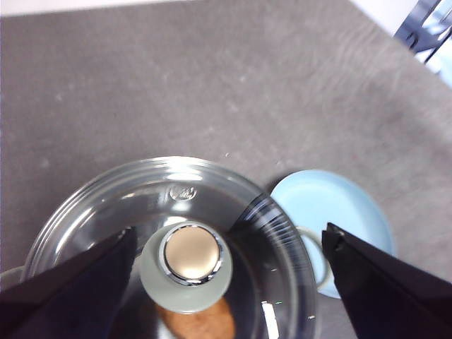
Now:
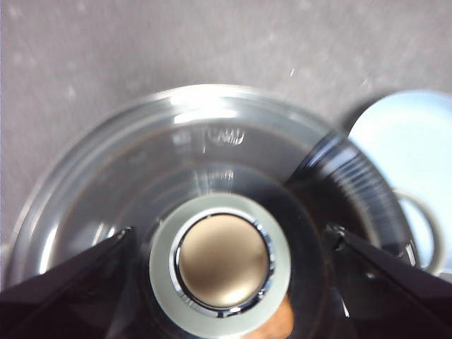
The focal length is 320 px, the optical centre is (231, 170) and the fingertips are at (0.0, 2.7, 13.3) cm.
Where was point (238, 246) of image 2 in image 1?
[201, 245]
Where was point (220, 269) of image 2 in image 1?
[190, 257]
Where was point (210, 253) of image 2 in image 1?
[185, 248]
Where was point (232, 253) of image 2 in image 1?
[198, 248]
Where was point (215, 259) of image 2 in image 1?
[187, 251]
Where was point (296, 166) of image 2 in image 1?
[236, 219]
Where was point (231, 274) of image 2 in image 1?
[196, 260]
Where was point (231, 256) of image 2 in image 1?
[197, 250]
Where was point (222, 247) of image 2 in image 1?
[192, 244]
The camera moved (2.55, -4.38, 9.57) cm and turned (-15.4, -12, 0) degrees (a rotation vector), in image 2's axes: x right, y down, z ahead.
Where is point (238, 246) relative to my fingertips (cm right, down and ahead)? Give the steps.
In image 1: (201, 245)
Lens distortion: small
Without the rotation = (201, 245) rotated by (15.4, 12, 0) degrees = (269, 157)
Shift in y = 157 − 246 = -89 px
Pixels from centre = 157 − 170 = -13 px
Depth = (focal length × move down − pixels from centre × move ahead) ÷ shift = (320 × (-4.38) − (-13) × 9.57) ÷ (-89) = (-1401.6 − (-124.41)) ÷ (-89) = -1277.19 ÷ (-89) = 14.4 cm
Right of the camera = (x − centre x) × depth ÷ focal length = (238 − 231) × 14.4 ÷ 320 = 0.3 cm
Down from the camera = (y − centre y) × depth ÷ focal length = (246 − 170) × 14.4 ÷ 320 = 3.4 cm
From the fingertips = (right, down, depth) − fingertips = (0.3, 3.4, 14.4) − (0.0, 2.7, 13.3) = (0.3, 0.7, 1.1) cm
Would the fingertips close on that exact spot? maybe
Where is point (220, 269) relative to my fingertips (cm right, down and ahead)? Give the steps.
In image 1: (190, 257)
Lens distortion: small
Without the rotation = (190, 257) rotated by (15.4, 12, 0) degrees = (258, 168)
Shift in y = 168 − 269 = -101 px
Pixels from centre = 168 − 170 = -2 px
Depth = (focal length × move down − pixels from centre × move ahead) ÷ shift = (320 × (-4.38) − (-2) × 9.57) ÷ (-101) = (-1401.6 − (-19.14)) ÷ (-101) = -1382.46 ÷ (-101) = 13.7 cm
Right of the camera = (x − centre x) × depth ÷ focal length = (220 − 231) × 13.7 ÷ 320 = -0.5 cm
Down from the camera = (y − centre y) × depth ÷ focal length = (269 − 170) × 13.7 ÷ 320 = 4.2 cm
From the fingertips = (right, down, depth) − fingertips = (-0.5, 4.2, 13.7) − (0.0, 2.7, 13.3) = (-0.5, 1.5, 0.4) cm
Would the fingertips close on that exact spot? maybe
